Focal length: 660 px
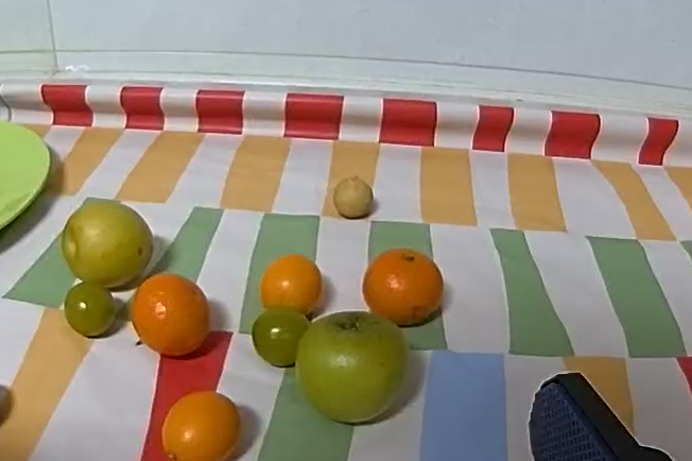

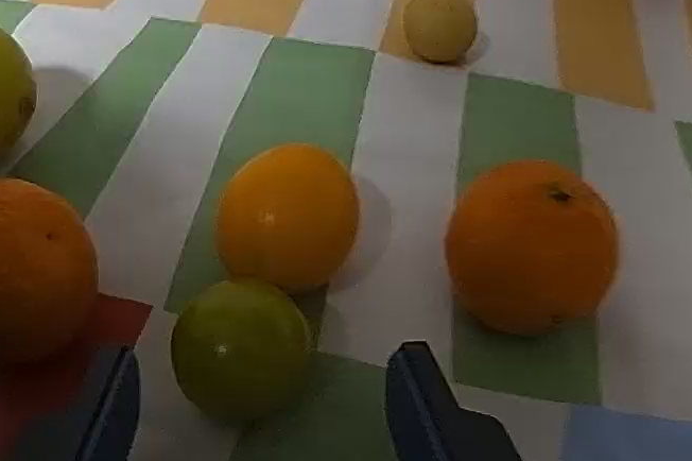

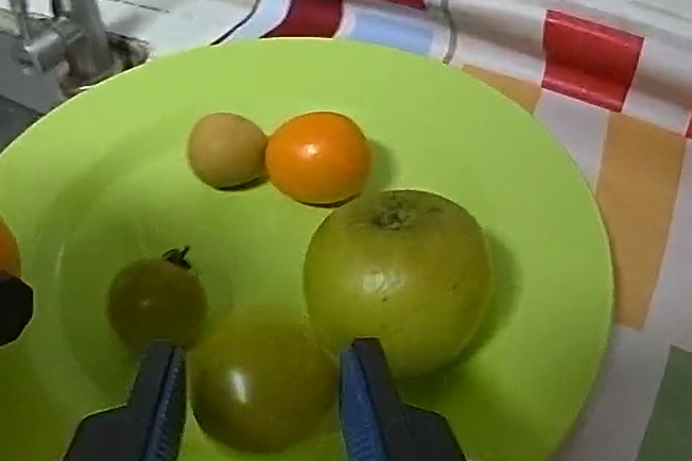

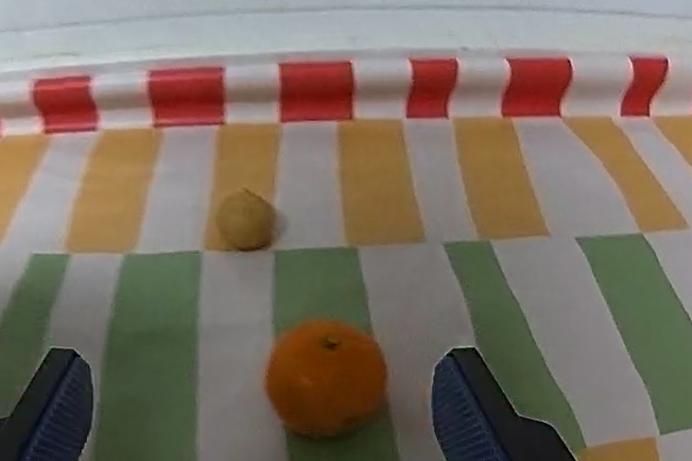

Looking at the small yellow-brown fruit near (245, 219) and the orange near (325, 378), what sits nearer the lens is the orange.
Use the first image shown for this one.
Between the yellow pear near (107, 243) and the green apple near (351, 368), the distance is 15.3cm.
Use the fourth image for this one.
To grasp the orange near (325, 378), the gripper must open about 4.3cm.
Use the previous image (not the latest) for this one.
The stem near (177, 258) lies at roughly 19.3cm from the camera.
